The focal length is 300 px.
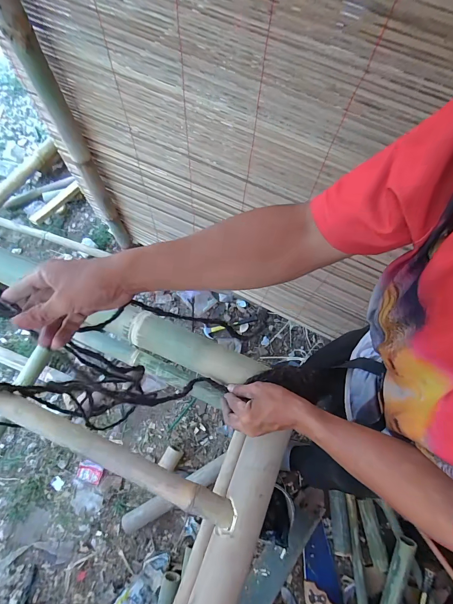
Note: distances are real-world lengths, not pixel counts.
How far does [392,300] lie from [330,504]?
46.27 inches

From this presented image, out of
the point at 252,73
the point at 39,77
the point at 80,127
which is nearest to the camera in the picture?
the point at 252,73

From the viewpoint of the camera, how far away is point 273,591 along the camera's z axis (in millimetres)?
992

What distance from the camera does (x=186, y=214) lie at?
1143 mm

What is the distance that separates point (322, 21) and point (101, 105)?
2.056 ft

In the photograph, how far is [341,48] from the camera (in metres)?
0.536

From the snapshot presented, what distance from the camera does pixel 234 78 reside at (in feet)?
2.156

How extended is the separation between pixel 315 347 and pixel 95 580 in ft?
4.274

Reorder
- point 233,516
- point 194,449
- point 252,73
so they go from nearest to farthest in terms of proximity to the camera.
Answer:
1. point 233,516
2. point 252,73
3. point 194,449

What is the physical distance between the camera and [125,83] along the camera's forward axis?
2.577 feet

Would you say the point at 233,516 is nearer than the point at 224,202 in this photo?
Yes

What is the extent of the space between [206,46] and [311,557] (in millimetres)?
1591

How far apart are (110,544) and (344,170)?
4.936 feet

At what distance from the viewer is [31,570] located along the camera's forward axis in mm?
1048

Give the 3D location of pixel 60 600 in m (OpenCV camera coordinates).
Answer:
(-0.622, 1.121, 1.017)

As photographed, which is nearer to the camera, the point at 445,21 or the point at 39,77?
the point at 445,21

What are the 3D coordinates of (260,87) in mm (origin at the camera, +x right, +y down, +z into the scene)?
(71, -437, 649)

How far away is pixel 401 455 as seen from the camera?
331mm

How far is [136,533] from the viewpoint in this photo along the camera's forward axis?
110.9 cm

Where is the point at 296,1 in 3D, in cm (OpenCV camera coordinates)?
(11.2, -47.7, 51.7)

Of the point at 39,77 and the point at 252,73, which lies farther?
the point at 39,77

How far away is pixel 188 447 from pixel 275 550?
1.636ft

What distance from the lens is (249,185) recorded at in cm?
89.4
